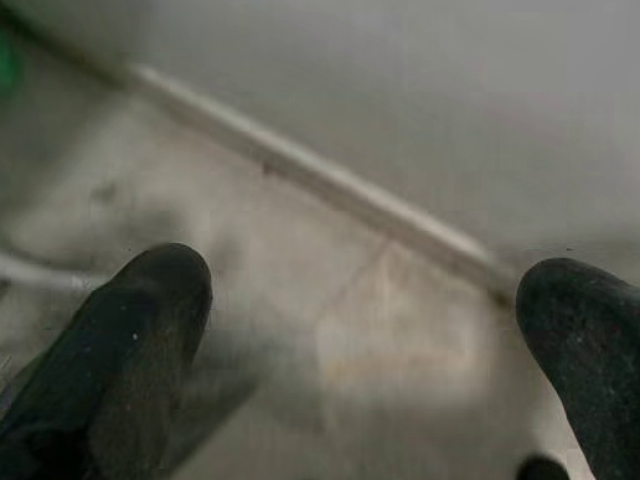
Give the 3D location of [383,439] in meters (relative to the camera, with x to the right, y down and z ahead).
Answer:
(0.082, 0.258, 0.653)

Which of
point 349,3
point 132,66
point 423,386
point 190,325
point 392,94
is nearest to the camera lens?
point 190,325

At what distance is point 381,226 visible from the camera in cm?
72.4

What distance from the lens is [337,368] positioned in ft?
2.22

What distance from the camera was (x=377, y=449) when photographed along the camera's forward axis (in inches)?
25.64

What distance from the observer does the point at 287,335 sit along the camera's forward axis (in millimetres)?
693

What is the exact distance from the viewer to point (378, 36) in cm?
39.3

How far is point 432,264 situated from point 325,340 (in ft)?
0.59

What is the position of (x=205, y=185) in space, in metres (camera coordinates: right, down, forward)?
(-0.182, -0.087, 0.802)

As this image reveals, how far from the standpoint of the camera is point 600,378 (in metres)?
0.07

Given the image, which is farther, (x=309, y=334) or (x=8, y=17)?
(x=8, y=17)

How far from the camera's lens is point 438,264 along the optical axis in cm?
70.4

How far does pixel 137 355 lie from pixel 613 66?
1.072 feet

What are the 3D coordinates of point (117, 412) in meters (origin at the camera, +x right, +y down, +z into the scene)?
(-0.025, 0.021, 0.064)

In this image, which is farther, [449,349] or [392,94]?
[449,349]

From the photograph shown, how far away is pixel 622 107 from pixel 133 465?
1.160 feet

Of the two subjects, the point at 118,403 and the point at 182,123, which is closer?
the point at 118,403

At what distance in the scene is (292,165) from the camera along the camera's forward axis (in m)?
0.76

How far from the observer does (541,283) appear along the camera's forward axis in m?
0.09

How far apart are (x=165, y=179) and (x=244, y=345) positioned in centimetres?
30.9

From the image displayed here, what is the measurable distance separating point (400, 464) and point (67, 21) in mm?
839

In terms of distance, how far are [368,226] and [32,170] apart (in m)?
0.57

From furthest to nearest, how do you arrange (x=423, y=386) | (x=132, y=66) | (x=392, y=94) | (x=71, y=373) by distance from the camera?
(x=132, y=66) → (x=423, y=386) → (x=392, y=94) → (x=71, y=373)
